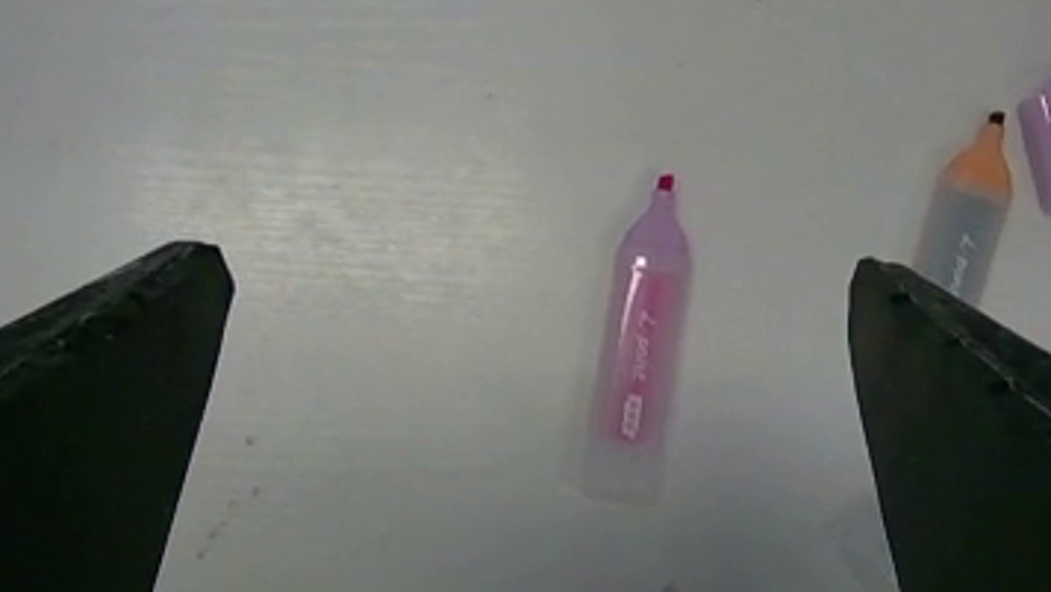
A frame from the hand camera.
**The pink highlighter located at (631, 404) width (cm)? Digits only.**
2.2

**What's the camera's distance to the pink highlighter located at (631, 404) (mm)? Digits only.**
364

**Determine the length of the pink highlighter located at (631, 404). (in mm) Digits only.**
103

